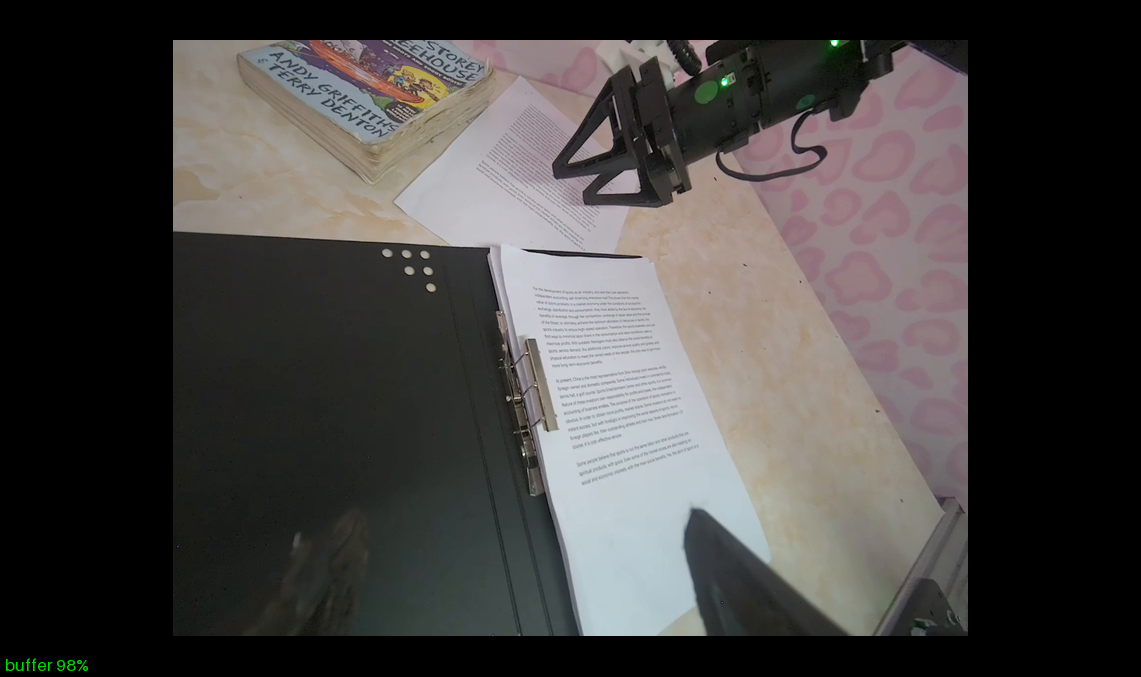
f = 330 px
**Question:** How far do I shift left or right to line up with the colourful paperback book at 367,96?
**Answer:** 130 mm to the left.

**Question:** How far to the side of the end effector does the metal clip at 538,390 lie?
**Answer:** 14 mm to the right.

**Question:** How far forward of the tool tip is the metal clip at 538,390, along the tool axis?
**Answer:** Roughly 147 mm.

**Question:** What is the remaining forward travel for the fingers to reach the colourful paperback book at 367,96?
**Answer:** Roughly 285 mm.

